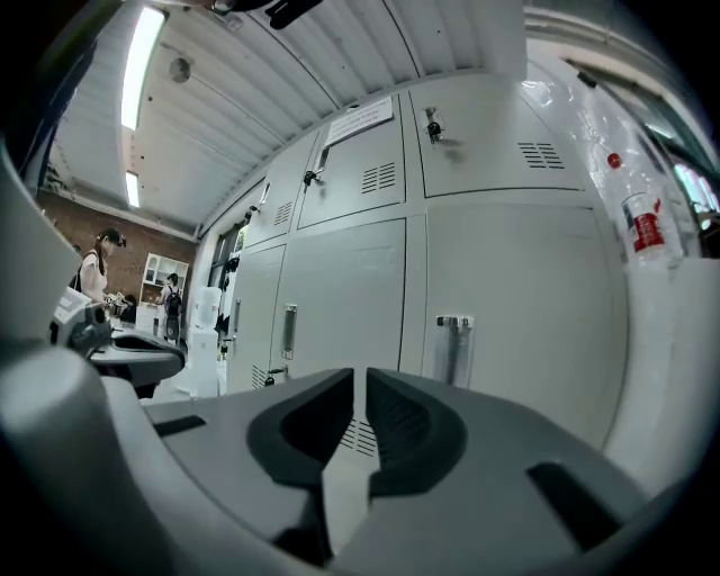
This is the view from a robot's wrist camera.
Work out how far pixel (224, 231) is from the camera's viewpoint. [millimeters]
2939
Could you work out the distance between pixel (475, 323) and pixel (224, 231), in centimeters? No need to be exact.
424
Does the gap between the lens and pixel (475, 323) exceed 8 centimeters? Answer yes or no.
Yes.
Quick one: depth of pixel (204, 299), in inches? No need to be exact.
57
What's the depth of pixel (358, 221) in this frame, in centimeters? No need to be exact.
29
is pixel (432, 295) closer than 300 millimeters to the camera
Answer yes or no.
Yes.
